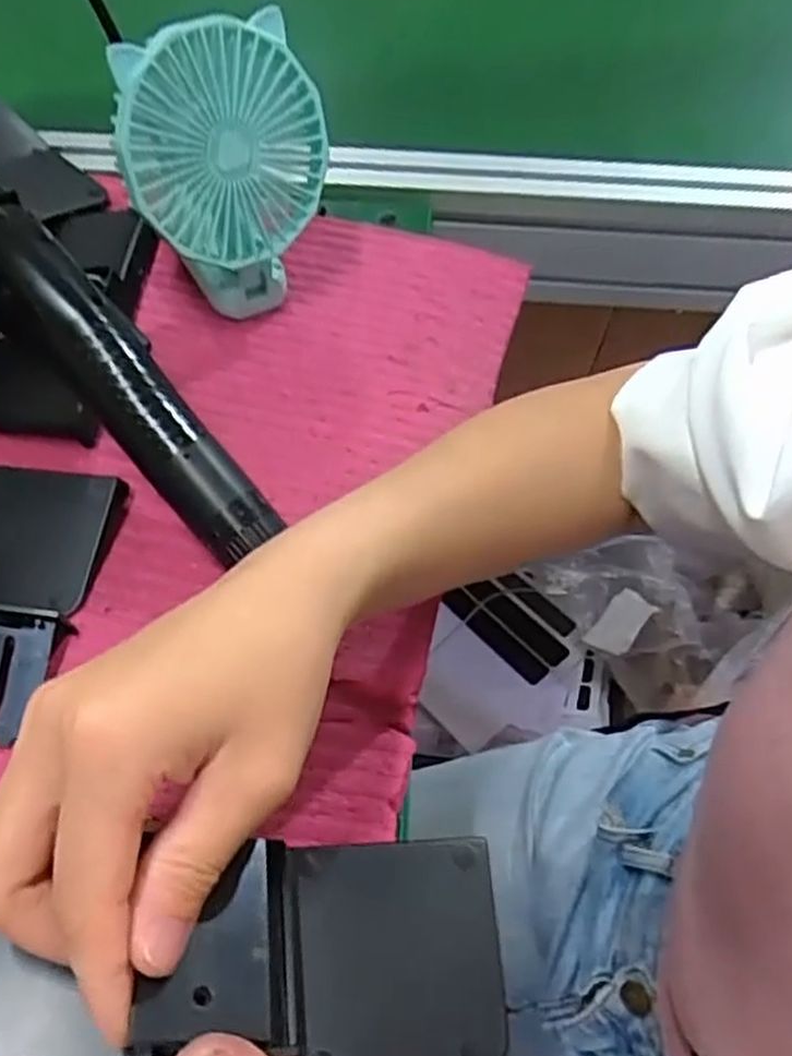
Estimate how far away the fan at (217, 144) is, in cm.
40.8
